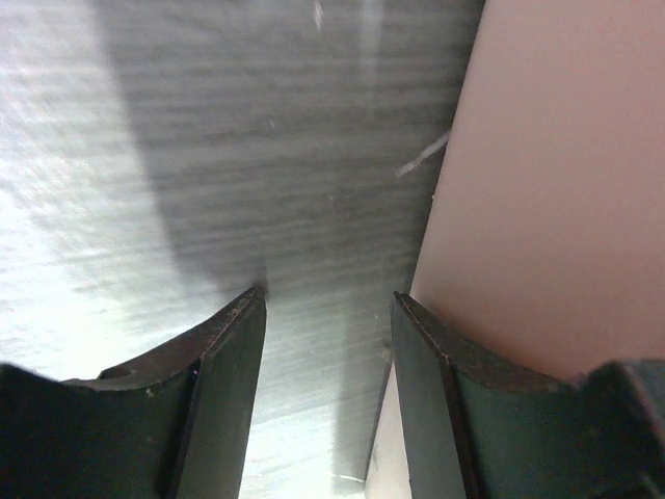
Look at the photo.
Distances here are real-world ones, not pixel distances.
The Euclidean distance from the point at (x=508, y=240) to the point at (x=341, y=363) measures 12 centimeters.
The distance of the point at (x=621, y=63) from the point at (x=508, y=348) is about 7 centimeters.
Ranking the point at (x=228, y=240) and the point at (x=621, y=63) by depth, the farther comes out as the point at (x=228, y=240).
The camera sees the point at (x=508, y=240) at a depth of 11 centimeters.
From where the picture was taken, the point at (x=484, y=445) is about 6 centimeters away.
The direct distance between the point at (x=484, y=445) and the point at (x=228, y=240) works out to 10 centimeters.
